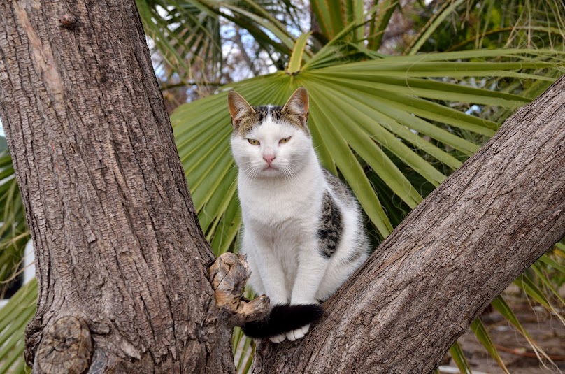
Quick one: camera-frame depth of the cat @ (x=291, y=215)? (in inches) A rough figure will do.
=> 40in
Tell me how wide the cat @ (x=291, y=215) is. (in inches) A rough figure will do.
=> 6in
